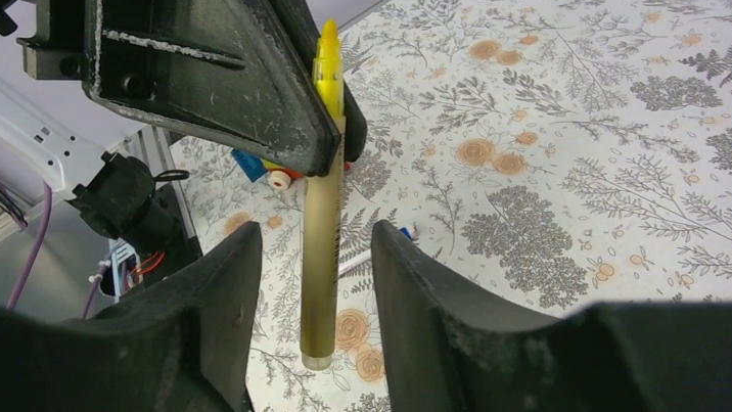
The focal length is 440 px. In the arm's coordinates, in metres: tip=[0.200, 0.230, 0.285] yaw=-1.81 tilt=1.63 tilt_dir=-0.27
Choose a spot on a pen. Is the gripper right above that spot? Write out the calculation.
Pen: at (323, 261)
Spot straight below the gripper: (315, 228)
Gap right in the picture ≈ 0.006 m
Gap up in the picture ≈ -0.020 m
Picture right, in the arm's axes = (cos(yaw), sin(yaw)) = (cos(-1.81), sin(-1.81)) = (-0.237, -0.972)
Picture up, in the arm's axes = (-sin(yaw), cos(yaw)) = (0.972, -0.237)
Move = gap right × picture right + gap up × picture up = 0.006 × (-0.237, -0.972) + (-0.020) × (0.972, -0.237) = (-0.021, -0.001) m
New position = tip + move = (0.200, 0.230) + (-0.021, -0.001) = (0.179, 0.229) m
Distance to move = √((-0.021)² + (-0.001)²) = 0.021 m
Lined up (within 0.02 m)? 0.021 ≥ 0.02, so no
